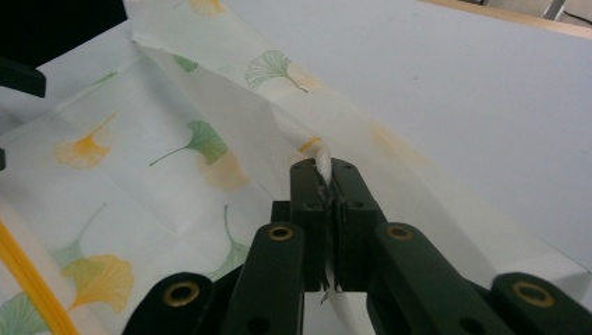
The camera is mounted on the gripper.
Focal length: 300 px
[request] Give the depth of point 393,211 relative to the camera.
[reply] Its depth is about 19.2 cm.
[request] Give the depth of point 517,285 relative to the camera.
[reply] Its depth is about 5.8 cm.
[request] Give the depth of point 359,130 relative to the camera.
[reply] Its depth is about 23.6 cm.
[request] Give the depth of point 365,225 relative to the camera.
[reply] Its depth is about 8.0 cm.
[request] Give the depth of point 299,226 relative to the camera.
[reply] Its depth is about 7.6 cm.
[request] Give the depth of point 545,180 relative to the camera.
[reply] Its depth is about 19.6 cm.
